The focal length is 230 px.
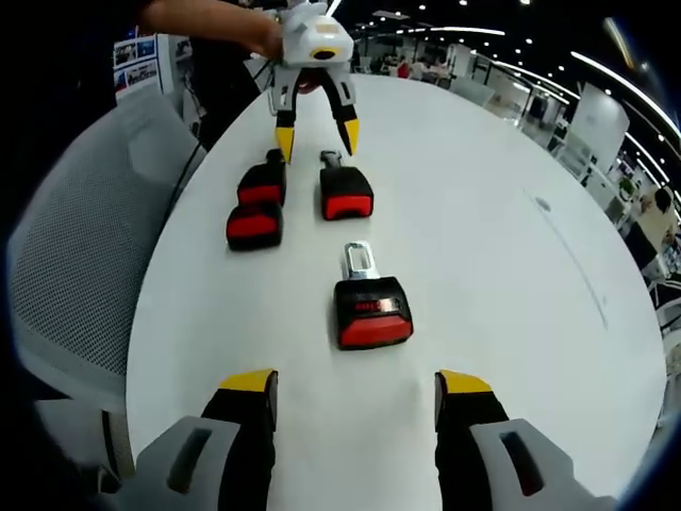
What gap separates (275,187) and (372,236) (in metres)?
0.11

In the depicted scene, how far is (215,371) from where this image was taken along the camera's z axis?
5.23 inches

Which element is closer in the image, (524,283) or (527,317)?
(527,317)

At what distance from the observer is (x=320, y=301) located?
173 mm

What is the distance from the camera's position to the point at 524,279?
7.69 inches

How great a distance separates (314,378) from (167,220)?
26.8 cm

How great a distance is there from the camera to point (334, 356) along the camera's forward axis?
0.15 meters

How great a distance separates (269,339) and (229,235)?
9.8cm

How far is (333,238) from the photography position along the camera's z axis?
8.34 inches

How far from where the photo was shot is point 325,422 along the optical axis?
0.12m

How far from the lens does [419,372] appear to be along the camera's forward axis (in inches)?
5.64

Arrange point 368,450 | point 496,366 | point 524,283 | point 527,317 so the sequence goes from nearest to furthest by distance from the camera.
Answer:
point 368,450, point 496,366, point 527,317, point 524,283

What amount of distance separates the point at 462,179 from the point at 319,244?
0.25 meters

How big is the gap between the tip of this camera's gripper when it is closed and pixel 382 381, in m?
0.03

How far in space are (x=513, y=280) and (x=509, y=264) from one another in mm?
21

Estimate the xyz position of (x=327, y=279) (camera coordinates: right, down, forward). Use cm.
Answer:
(-1.7, 1.3, 18.6)

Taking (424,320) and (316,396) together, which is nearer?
(316,396)

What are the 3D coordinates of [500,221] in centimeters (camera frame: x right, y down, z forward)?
(20.4, -5.6, 24.9)

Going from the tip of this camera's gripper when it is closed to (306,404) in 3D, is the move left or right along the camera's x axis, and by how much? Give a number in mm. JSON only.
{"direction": "left", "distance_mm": 31}

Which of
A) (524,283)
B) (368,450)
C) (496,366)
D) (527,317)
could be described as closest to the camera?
(368,450)

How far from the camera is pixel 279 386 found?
0.13 meters

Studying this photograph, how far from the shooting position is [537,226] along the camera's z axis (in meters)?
0.26

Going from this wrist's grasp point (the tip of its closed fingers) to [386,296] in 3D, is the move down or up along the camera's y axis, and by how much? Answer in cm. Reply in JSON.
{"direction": "up", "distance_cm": 4.0}

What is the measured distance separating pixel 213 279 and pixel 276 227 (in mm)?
76

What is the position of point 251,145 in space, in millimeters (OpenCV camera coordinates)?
(-174, -213, 340)

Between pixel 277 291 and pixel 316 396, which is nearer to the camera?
pixel 316 396

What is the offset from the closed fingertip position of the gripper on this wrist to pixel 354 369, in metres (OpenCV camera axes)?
(0.001, 0.011, 0.018)
